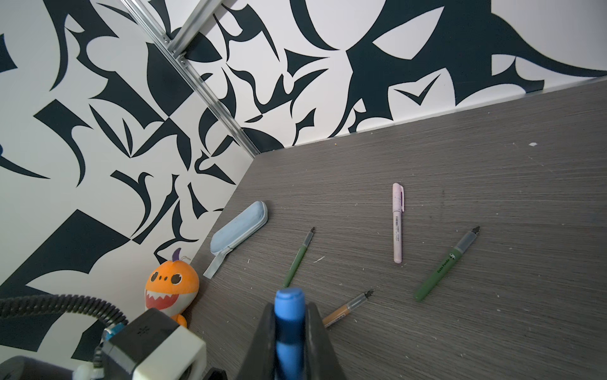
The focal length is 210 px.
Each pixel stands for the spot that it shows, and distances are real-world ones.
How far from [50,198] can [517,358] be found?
81.6 cm

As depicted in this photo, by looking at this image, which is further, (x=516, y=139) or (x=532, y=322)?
(x=516, y=139)

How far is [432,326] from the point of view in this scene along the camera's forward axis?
25.1 centimetres

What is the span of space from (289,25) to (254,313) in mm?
567

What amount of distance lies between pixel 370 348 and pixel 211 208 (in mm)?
637

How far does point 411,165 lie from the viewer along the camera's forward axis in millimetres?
405

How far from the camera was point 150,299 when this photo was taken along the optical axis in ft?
1.533

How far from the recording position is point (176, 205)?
67.5 centimetres

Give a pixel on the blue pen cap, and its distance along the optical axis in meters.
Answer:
(289, 300), 0.085 meters

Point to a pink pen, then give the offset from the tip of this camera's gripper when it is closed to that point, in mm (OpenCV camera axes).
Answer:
[398,224], offset (169, -3, 244)

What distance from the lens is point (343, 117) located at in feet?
1.925

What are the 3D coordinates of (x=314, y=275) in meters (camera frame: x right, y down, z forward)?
(0.039, 0.140, 0.380)

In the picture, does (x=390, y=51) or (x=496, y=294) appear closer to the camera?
(x=496, y=294)

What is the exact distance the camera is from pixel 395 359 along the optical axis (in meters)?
0.252

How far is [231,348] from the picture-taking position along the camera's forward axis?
0.388m

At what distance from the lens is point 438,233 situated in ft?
1.007

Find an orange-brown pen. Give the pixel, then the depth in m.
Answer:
(348, 307), 0.309 m

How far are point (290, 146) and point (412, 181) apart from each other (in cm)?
46.9

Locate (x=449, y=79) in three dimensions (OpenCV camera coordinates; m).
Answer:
(0.309, -0.205, 0.416)

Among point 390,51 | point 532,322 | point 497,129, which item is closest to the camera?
point 532,322
